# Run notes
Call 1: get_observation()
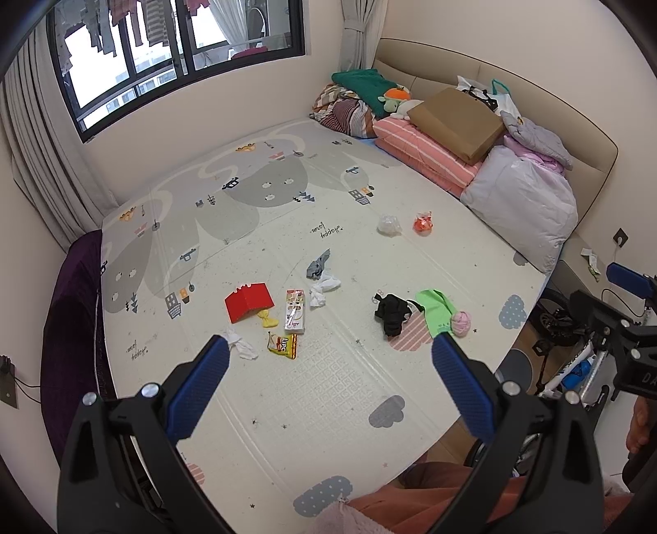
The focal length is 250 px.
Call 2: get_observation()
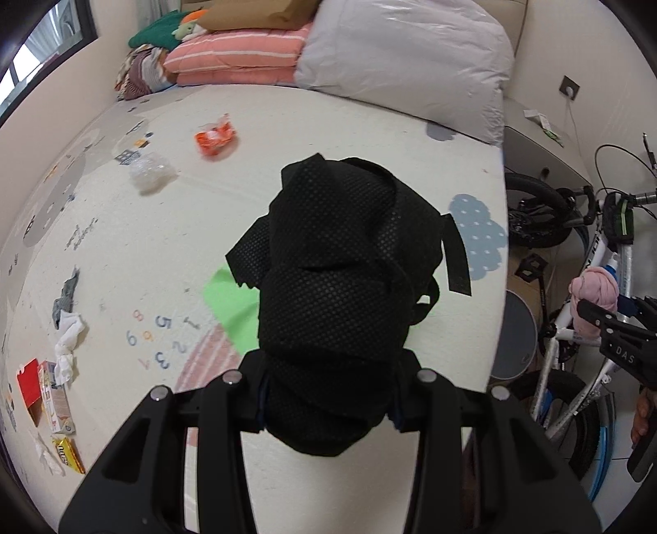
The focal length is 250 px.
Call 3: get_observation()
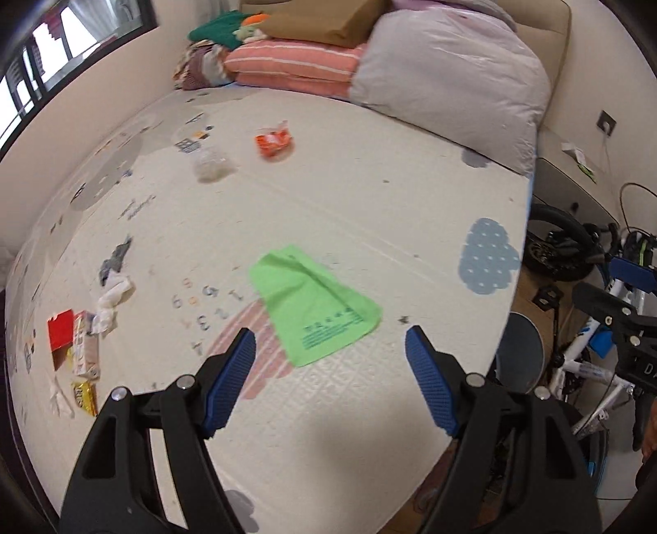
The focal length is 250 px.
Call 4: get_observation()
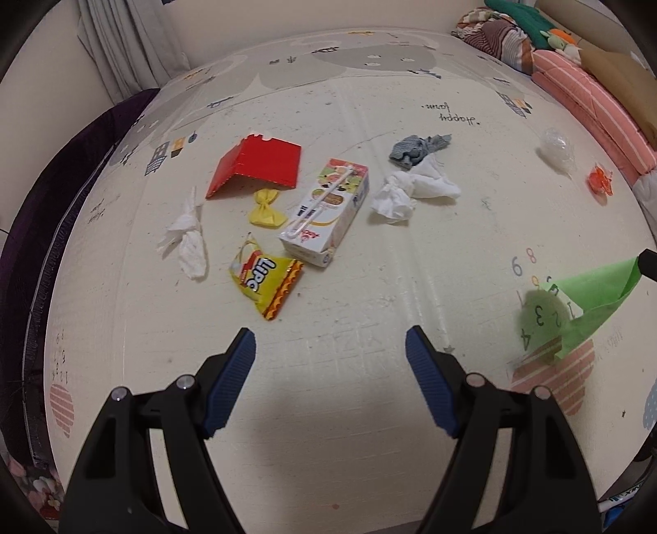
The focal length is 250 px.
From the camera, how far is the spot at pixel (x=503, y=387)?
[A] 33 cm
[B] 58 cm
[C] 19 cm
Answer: C
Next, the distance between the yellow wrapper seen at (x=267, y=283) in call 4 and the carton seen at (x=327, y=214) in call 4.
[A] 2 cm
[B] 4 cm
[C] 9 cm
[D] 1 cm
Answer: C
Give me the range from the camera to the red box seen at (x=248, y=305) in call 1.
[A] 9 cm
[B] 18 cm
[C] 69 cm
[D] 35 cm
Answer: C
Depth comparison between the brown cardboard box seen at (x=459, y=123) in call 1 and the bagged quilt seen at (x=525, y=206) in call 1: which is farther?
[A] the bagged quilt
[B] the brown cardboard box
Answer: B
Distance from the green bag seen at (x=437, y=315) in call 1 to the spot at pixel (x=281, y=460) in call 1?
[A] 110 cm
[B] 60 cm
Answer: B
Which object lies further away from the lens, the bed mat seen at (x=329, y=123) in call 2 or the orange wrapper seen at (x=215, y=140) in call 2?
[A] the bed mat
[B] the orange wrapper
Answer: A
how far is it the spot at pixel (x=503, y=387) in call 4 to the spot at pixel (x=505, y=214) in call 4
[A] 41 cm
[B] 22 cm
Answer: B
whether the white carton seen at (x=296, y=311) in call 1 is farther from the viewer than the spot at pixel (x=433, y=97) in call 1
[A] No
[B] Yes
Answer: A
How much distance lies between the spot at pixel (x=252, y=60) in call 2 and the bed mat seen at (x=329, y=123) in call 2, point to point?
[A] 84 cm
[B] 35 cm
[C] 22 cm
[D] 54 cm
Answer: B
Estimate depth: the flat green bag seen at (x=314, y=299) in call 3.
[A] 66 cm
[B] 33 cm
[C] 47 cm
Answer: B
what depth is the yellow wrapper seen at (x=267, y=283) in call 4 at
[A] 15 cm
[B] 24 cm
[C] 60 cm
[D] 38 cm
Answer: B
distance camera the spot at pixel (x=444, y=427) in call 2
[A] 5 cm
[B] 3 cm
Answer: A
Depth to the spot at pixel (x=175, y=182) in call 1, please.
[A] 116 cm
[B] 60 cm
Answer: A
